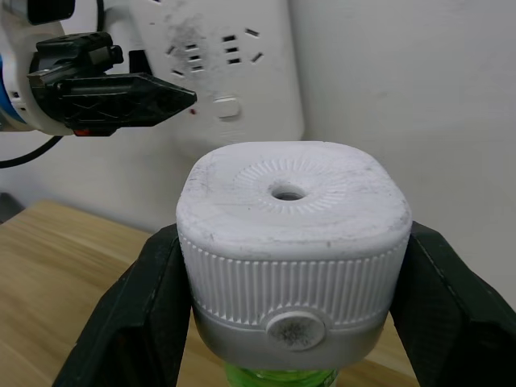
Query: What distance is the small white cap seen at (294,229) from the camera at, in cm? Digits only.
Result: 6.4
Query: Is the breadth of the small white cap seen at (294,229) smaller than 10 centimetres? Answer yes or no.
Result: yes
